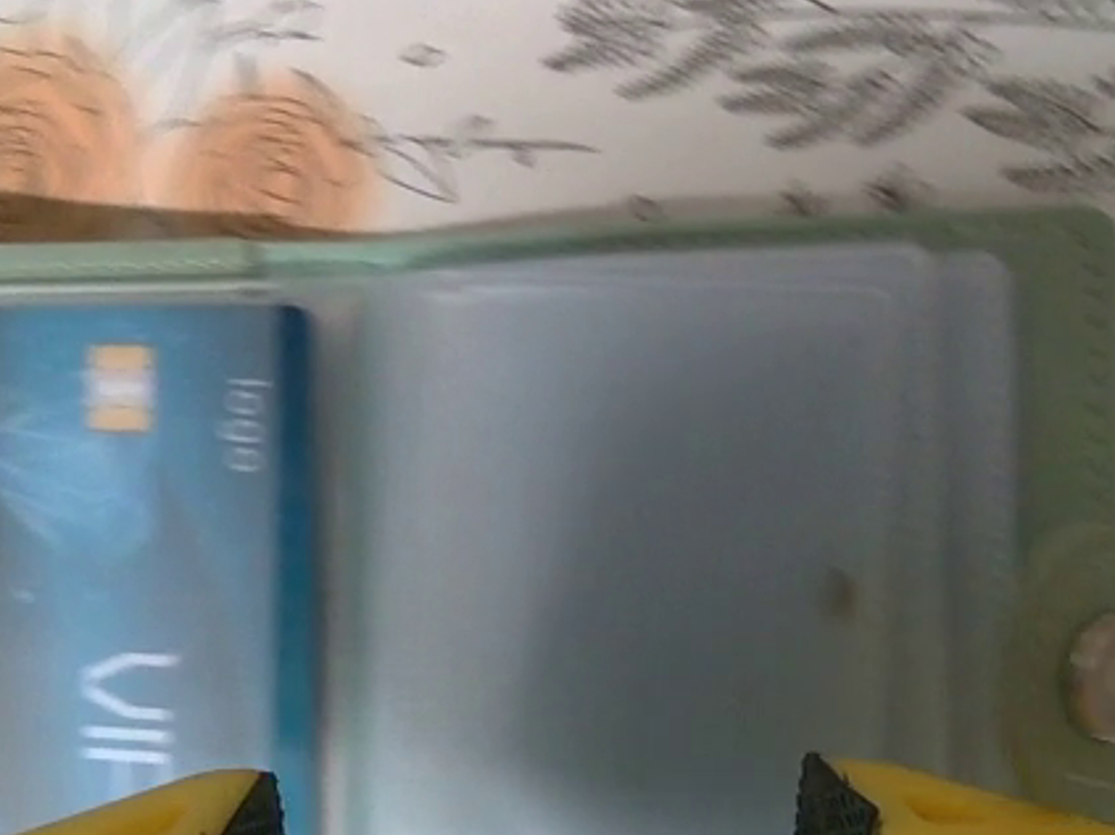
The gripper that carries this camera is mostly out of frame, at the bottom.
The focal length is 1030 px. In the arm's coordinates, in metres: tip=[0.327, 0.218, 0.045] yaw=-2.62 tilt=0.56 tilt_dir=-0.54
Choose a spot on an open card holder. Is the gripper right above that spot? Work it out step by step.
Open card holder: pixel (473, 607)
Spot straight below the gripper: (599, 748)
Offset right in the picture ≈ -0.015 m
Offset up in the picture ≈ 0.016 m
Picture right, in the arm's axes = (cos(yaw), sin(yaw)) = (cos(-2.62), sin(-2.62)) = (-0.867, -0.498)
Picture up, in the arm's axes = (-sin(yaw), cos(yaw)) = (0.498, -0.867)
Move = offset right × picture right + offset up × picture up = -0.015 × (-0.867, -0.498) + 0.016 × (0.498, -0.867) = (0.021, -0.006) m
Target = tip + move = (0.327, 0.218) + (0.021, -0.006) = (0.348, 0.212) m
Length of the move = √(0.021² + (-0.006)²) = 0.022 m
Lined up (within 0.02 m)? 0.022 ≥ 0.02, so no
